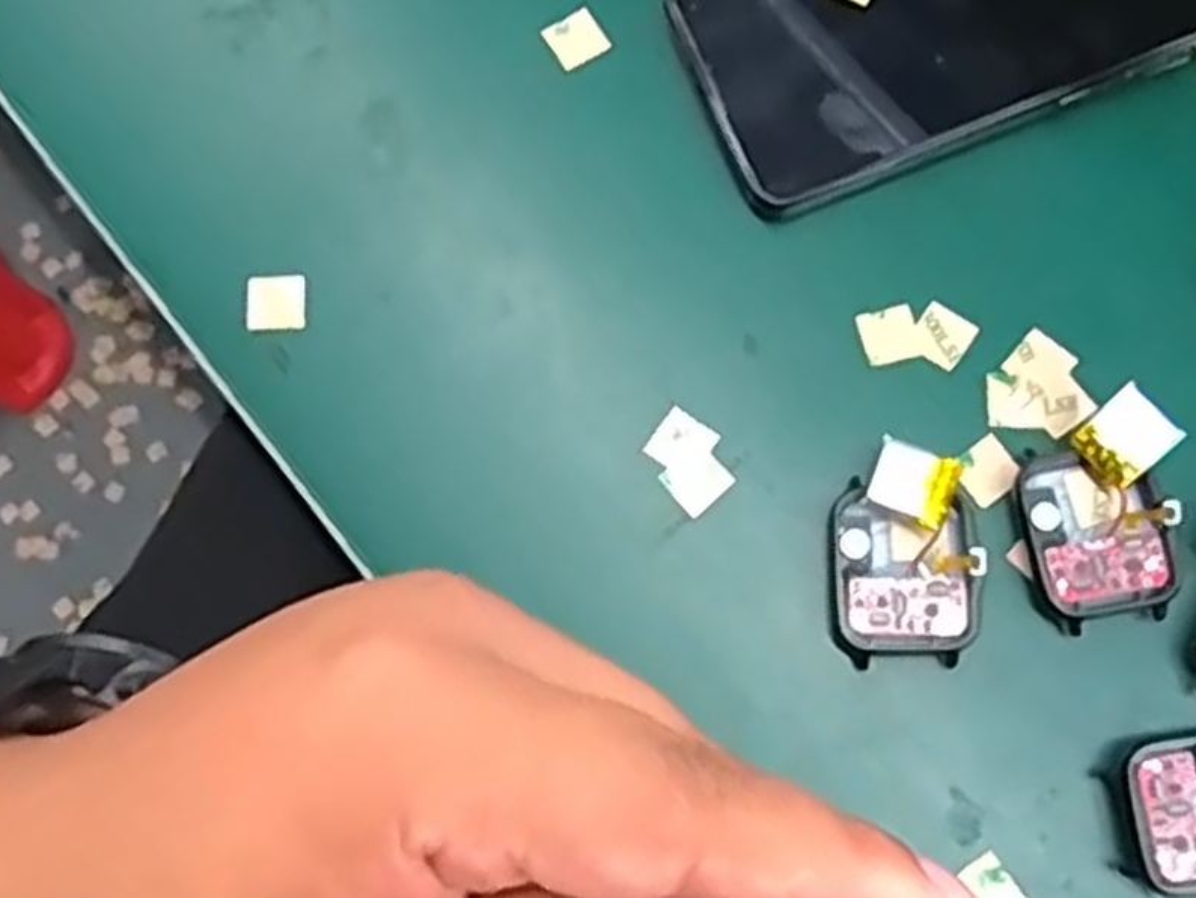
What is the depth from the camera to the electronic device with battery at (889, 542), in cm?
31.1
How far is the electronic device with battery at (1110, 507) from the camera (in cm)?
31.2
